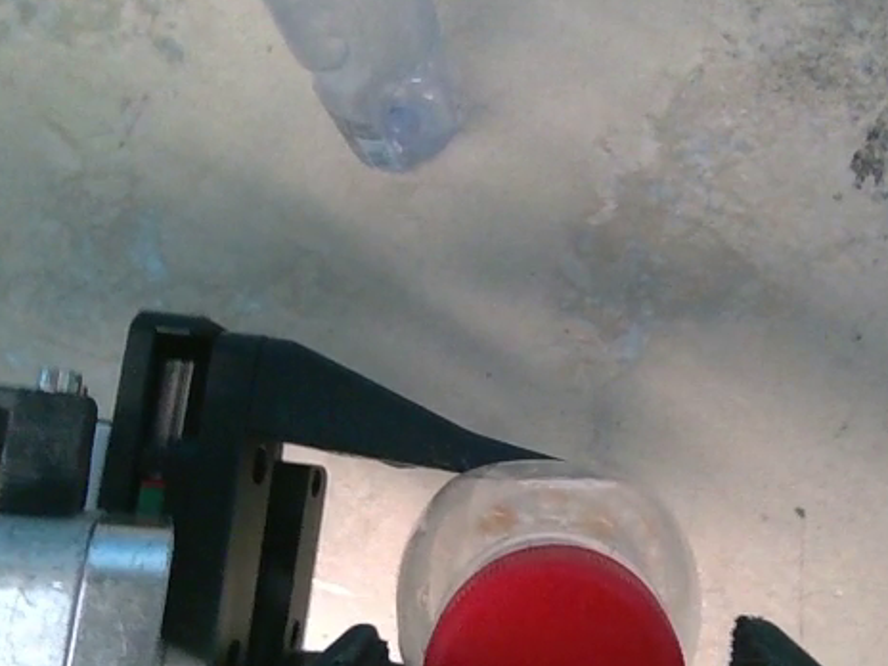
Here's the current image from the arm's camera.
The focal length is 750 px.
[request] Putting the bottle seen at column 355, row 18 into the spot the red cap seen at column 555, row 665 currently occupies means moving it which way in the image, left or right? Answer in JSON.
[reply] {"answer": "right"}
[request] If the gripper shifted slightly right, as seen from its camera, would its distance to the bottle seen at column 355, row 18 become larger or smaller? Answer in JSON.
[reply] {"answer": "larger"}
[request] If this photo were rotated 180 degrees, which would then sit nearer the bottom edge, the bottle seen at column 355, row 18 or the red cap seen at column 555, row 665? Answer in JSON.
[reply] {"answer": "the bottle"}
